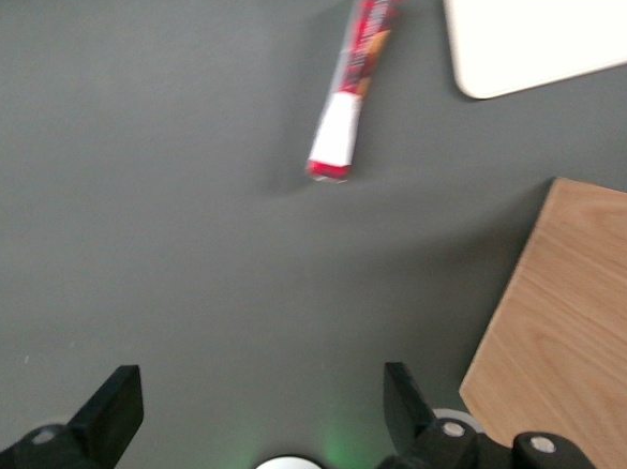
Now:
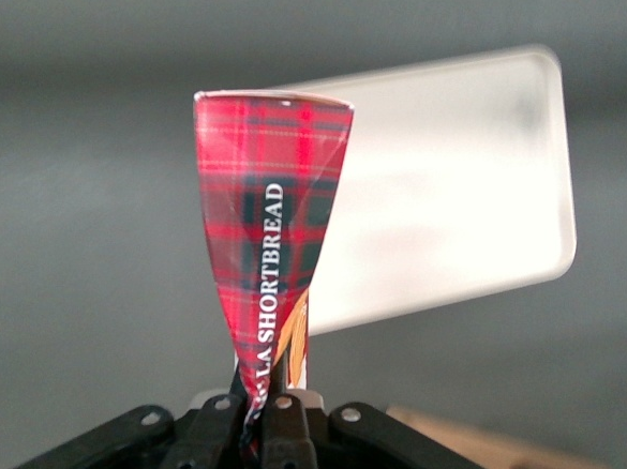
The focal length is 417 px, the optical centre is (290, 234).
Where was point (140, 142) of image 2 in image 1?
out of view
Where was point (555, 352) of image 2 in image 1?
out of view
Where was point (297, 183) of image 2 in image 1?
out of view
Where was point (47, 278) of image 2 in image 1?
[264, 56]
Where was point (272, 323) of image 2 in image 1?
moved
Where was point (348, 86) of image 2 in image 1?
out of view
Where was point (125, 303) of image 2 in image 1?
[328, 77]
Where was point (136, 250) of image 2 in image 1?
[337, 25]
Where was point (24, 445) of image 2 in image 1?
[250, 203]
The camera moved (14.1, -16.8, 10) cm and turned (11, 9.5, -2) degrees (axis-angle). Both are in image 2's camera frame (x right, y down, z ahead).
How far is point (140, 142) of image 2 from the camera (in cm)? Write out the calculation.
In image 1: out of view, so can't triangulate
Depth ≈ 43.2 cm
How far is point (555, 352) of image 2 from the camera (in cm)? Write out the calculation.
In image 1: out of view, so can't triangulate
Depth ≈ 52.6 cm
